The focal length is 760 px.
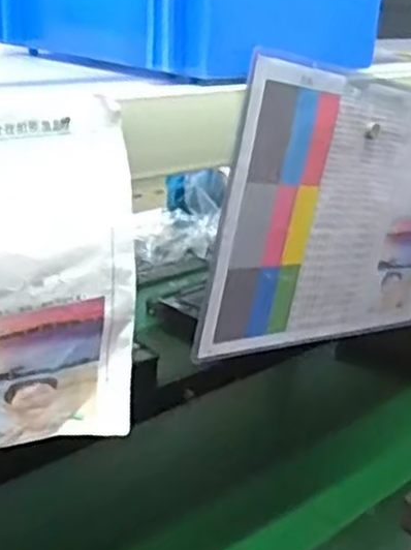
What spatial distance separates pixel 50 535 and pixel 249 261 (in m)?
0.404

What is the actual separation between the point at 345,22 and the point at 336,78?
0.135ft

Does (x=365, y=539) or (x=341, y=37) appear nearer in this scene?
(x=341, y=37)

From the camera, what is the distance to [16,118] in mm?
390

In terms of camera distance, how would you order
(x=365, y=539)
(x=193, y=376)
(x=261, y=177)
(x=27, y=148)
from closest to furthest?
(x=27, y=148)
(x=261, y=177)
(x=365, y=539)
(x=193, y=376)

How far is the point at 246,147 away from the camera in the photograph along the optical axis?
50.4 cm

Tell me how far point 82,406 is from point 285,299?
195mm

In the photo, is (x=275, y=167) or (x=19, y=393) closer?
(x=19, y=393)

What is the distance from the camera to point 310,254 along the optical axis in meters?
0.598

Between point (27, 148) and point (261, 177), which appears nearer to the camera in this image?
point (27, 148)

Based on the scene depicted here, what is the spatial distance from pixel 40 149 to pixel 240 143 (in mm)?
149

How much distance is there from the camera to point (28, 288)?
41.0 centimetres

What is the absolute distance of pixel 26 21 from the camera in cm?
61.1

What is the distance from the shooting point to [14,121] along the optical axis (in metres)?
0.389

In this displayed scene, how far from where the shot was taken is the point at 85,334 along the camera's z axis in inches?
17.54

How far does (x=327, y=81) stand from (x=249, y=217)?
0.114 metres

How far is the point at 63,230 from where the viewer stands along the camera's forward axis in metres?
0.414

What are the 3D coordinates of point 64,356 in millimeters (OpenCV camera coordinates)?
(-82, 47, 446)

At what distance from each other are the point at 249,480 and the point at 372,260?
372mm

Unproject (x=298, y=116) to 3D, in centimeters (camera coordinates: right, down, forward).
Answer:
(6.6, -11.1, 52.9)

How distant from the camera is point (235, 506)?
84.4 centimetres

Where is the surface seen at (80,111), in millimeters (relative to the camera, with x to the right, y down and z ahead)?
(-67, -88, 411)

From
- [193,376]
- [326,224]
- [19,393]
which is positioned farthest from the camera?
[193,376]
